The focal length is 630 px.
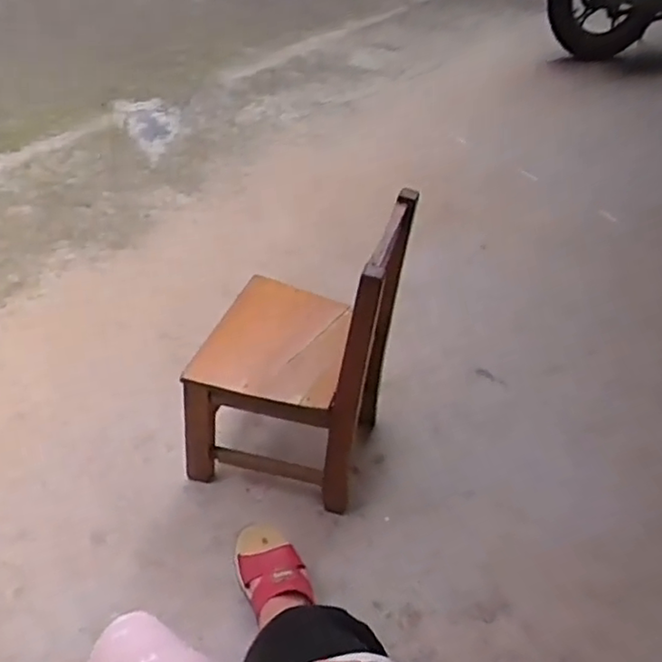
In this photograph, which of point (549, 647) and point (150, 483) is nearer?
point (549, 647)

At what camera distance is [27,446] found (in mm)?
1106

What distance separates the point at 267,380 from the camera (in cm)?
96.1

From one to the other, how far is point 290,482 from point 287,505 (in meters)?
0.04

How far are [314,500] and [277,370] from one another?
26.5 cm

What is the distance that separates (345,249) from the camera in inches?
63.21

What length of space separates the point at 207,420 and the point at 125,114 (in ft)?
5.48

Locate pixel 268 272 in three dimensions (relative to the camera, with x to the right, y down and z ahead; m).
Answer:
(-0.167, -0.155, 1.675)

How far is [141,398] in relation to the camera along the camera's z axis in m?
1.24

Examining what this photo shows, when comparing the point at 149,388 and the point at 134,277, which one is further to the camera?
the point at 134,277

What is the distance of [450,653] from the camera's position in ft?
2.98

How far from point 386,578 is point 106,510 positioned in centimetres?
47.2

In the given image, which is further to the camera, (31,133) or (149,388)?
(31,133)

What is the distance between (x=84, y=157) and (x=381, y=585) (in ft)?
5.43

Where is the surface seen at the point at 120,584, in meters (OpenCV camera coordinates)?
(-0.318, 0.383, 0.953)

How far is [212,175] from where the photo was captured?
2.00m

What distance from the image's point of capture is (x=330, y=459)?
38.67 inches

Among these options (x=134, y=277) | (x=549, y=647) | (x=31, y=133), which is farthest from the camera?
(x=31, y=133)

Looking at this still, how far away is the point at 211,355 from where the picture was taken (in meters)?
0.98

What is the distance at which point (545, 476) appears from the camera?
3.668 ft

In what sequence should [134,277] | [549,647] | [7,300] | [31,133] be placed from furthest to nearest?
[31,133] → [134,277] → [7,300] → [549,647]

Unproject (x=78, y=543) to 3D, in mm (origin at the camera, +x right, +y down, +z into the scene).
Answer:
(-403, 338, 1004)

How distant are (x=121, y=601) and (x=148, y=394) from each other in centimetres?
42.5
